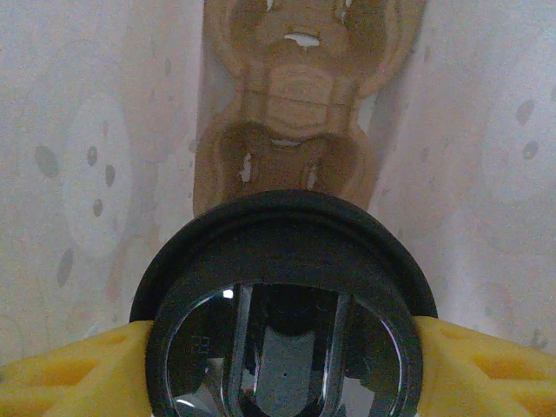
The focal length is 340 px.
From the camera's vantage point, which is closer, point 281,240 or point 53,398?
point 53,398

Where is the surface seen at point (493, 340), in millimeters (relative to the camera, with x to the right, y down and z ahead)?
(48, 30, 75)

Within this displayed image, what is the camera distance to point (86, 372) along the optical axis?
2.73 inches

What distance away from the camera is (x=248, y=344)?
86 millimetres

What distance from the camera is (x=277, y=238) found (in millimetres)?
90

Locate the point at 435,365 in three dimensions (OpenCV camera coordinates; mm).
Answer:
(35, 35, 75)

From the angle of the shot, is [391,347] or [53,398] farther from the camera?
[391,347]

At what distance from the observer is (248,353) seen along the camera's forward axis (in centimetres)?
8.6

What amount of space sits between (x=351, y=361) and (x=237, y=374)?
1.15 inches

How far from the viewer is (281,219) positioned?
3.78 inches

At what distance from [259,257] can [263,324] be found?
17 millimetres

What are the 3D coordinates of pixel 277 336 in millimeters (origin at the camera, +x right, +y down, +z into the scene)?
(0, 32, 85)

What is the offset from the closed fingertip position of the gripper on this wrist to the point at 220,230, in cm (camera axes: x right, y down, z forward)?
(-1.8, -2.9, 0.3)

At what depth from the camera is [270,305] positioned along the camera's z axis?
83mm

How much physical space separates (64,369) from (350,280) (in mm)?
65

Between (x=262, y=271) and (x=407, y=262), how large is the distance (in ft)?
0.142

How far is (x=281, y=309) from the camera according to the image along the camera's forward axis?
0.084m

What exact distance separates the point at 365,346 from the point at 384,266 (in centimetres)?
2.3

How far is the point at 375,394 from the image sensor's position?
0.284 ft

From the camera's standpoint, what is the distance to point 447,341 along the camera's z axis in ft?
0.246

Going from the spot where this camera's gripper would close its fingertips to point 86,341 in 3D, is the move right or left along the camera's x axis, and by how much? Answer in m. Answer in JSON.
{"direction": "left", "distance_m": 0.046}

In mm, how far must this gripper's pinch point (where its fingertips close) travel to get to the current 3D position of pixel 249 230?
31

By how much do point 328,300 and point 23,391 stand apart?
6.2cm
